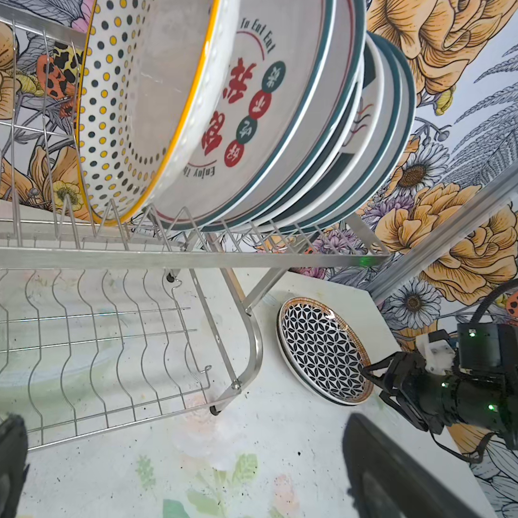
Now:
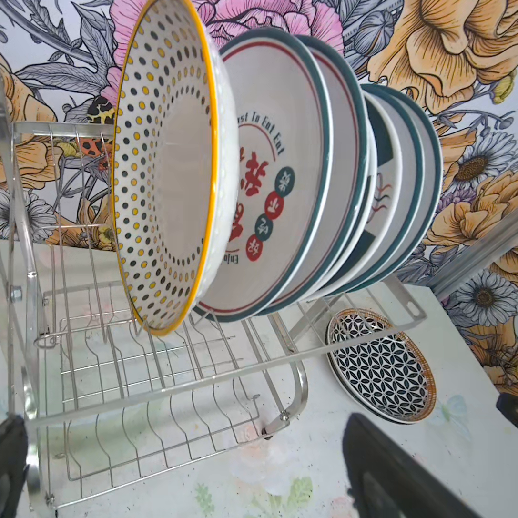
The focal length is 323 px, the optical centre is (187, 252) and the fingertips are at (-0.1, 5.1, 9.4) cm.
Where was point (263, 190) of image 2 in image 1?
[249, 93]
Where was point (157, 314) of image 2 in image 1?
[113, 210]
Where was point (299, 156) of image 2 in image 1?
[294, 45]
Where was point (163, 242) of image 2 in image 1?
[130, 144]
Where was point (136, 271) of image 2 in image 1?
[96, 171]
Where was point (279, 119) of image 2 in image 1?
[272, 17]
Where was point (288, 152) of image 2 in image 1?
[280, 46]
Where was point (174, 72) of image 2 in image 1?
out of view
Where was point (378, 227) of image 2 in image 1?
[356, 146]
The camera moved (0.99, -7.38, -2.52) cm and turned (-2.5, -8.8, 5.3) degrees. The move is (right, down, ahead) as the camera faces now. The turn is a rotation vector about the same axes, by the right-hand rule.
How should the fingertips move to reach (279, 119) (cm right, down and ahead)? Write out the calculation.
In image 1: (272, 17)
Lens distortion: small
With the camera's turn undone = (272, 17) rotated by (2.5, 8.8, -5.3) degrees = (306, -28)
Parallax in y = -28 - 119 = -147 px
Pixels from centre = -28 - 252 = -280 px
Depth = (focal length · move down - pixels from centre · move ahead) / parallax = (323 · (-7.38) - (-280) · (-2.52)) / (-147) = (-2383.74 - 705.6) / (-147) = -3089.34 / (-147) = 21.0 cm
Right of the camera ≈ 6.0 cm
Down from the camera ≈ -8.1 cm
Offset = (right, down, depth) - fingertips = (6.0, -8.1, 21.0) - (-0.1, 5.1, 9.4) = (6.1, -13.2, 11.6) cm
Is that point where the fingertips would close? no
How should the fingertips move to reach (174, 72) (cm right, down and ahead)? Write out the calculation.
In image 1: out of view, so can't triangulate
Depth by eye ≈ 23.3 cm
Right of the camera ≈ -0.9 cm
Down from the camera ≈ -12.2 cm
Offset = (right, down, depth) - fingertips = (-0.9, -12.2, 23.3) - (-0.1, 5.1, 9.4) = (-0.8, -17.3, 13.9) cm
Is that point where the fingertips would close? no
